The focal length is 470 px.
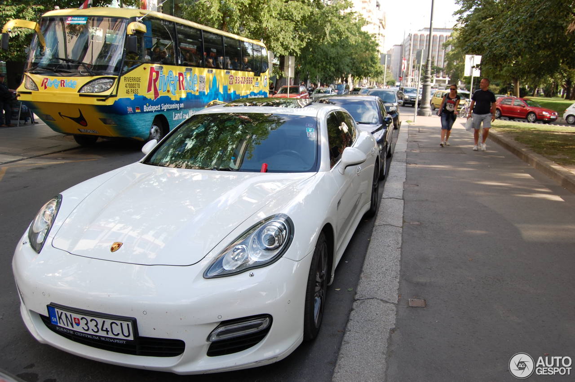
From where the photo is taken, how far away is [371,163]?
5512 mm

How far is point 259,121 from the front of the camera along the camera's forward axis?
4234 millimetres

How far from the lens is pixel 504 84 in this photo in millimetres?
62750

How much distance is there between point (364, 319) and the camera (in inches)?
136

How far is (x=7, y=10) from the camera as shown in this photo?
14.4 m

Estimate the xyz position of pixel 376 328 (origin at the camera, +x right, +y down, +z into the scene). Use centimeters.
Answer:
(64, 98, 333)

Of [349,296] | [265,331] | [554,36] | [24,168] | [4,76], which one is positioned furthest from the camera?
[4,76]

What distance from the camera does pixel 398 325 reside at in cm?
338

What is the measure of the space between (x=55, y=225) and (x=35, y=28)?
30.5 feet

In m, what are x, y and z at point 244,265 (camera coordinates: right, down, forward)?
(-0.24, 0.42, 2.58)

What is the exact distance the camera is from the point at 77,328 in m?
2.50

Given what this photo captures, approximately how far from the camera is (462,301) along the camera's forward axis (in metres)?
3.79

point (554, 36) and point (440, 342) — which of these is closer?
point (440, 342)

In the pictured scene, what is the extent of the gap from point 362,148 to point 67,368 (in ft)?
11.8

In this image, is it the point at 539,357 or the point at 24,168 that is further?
the point at 24,168

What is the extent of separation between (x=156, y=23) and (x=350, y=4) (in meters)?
25.4

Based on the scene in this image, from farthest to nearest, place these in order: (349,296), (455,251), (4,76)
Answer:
(4,76), (455,251), (349,296)

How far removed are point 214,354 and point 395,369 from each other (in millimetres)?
1133

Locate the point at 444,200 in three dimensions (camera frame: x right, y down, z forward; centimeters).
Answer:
(235, 15, 702)

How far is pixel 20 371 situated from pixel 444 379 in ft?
8.18

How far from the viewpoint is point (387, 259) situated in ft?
15.2

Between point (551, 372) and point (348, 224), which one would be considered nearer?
point (551, 372)

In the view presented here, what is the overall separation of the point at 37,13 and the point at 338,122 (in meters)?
14.7
